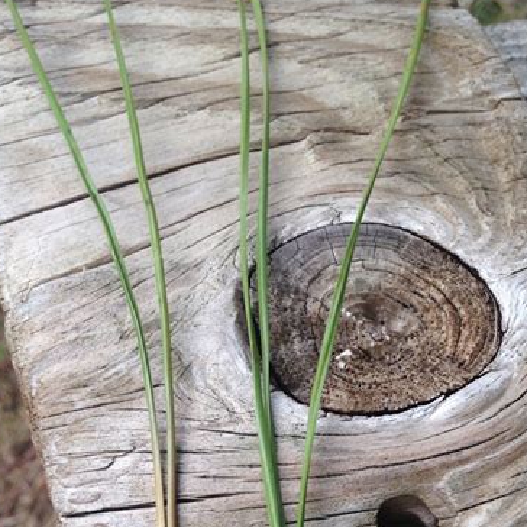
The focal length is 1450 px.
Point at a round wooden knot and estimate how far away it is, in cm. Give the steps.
Pixel: (380, 320)
Edge pixels: (270, 300), (498, 338)
Span in the image = √((498 − 270)² + (338 − 300)²) = 231 px
Physical span ≈ 4.8 cm
Depth = focal length × physical span ÷ span in the image = 1450 × 4.8 ÷ 231 = 30.1 cm
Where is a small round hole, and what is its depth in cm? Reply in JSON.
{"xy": [407, 523], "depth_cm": 29.1}
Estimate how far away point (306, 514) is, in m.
0.276
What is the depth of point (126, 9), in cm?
34.4
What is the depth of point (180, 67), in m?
0.334
